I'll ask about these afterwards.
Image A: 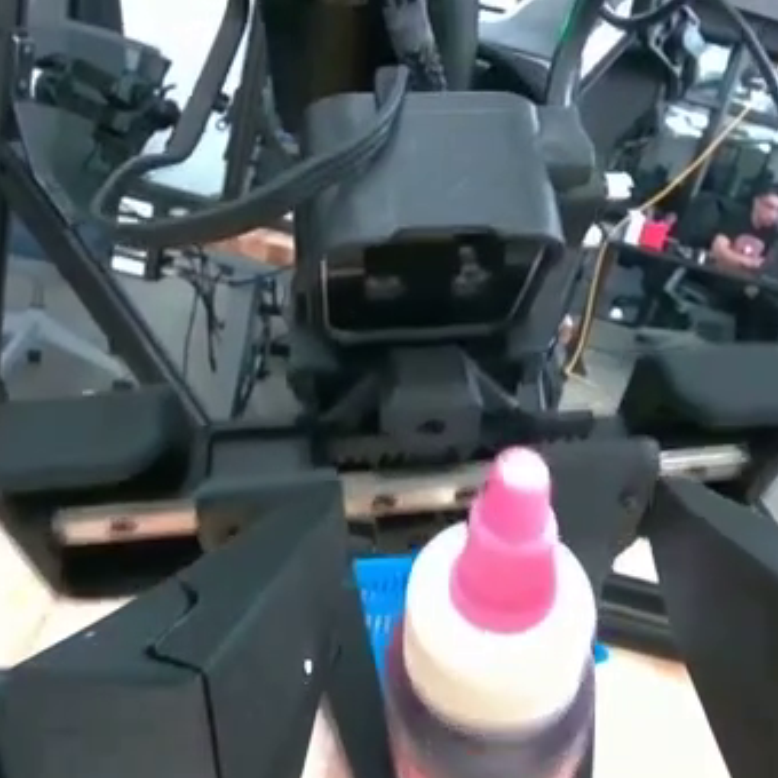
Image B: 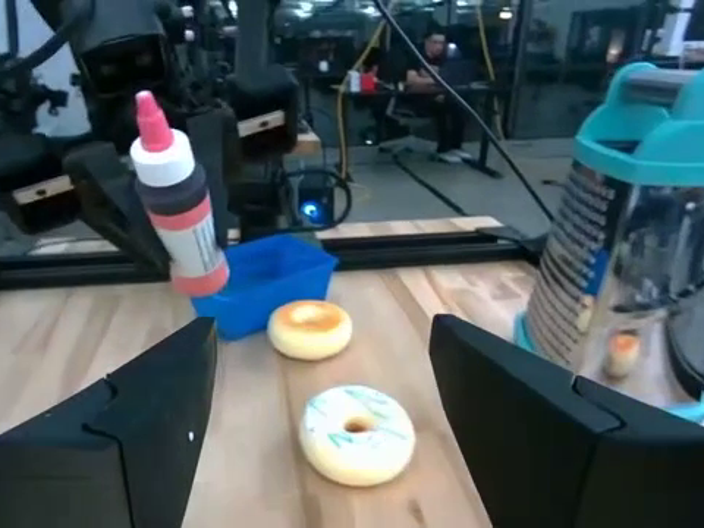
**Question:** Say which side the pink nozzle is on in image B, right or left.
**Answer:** Left.

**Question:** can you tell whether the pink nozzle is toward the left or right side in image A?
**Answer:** Right.

